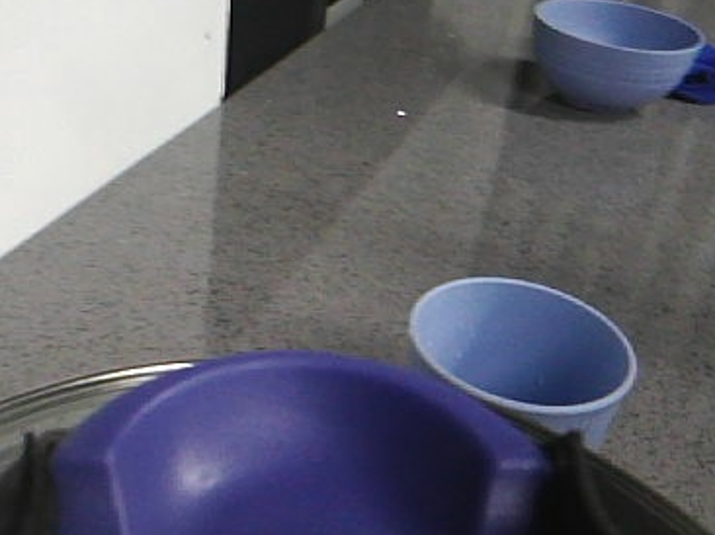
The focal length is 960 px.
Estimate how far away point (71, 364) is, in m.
0.476
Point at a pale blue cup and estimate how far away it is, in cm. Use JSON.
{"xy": [526, 348], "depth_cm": 40.2}
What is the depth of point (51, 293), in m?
0.526
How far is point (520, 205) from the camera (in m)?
0.682
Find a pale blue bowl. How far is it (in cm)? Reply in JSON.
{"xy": [612, 55], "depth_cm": 79.6}
